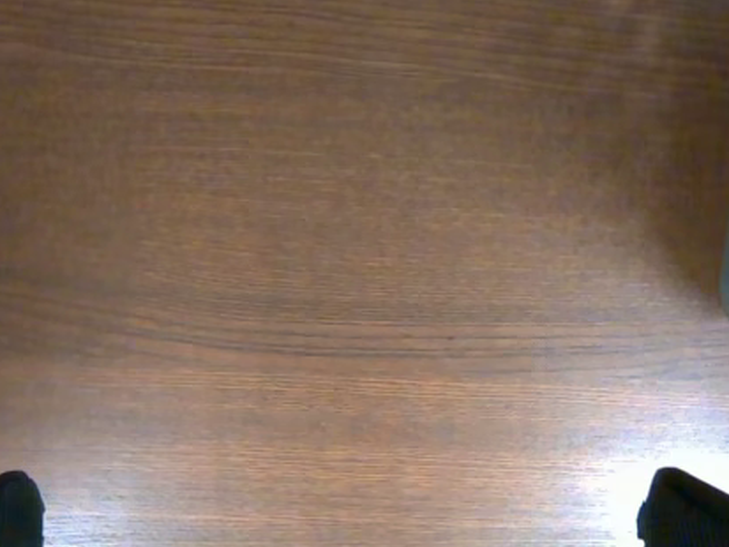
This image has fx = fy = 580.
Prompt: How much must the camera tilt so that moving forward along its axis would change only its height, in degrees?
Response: 6

